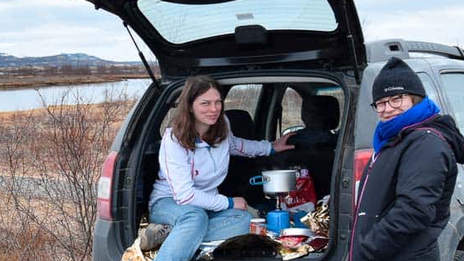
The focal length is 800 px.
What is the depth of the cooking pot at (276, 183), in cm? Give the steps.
Opposite edges: (249, 182), (297, 178)
Actual size ~ 26.2 cm
Size in the image = sqrt((297 - 249)**2 + (182 - 178)**2) = 48 px
Distance = focal length * actual size / size in the image = 800 * 26.2 / 48 = 436.7 cm
